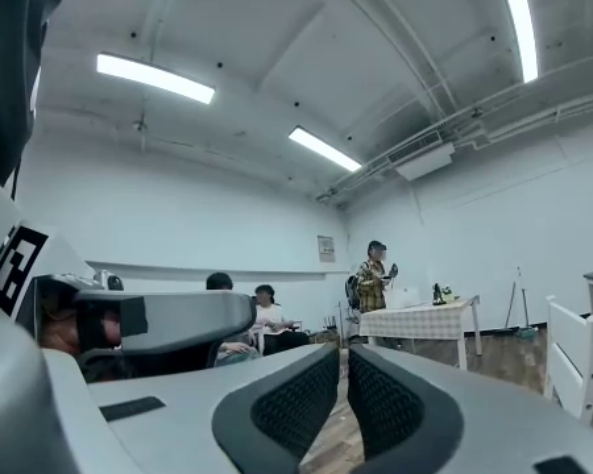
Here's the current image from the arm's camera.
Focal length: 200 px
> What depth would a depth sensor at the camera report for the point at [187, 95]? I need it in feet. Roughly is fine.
6 feet
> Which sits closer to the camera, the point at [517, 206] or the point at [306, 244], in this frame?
the point at [517, 206]
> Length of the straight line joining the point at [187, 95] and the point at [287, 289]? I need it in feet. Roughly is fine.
10 feet
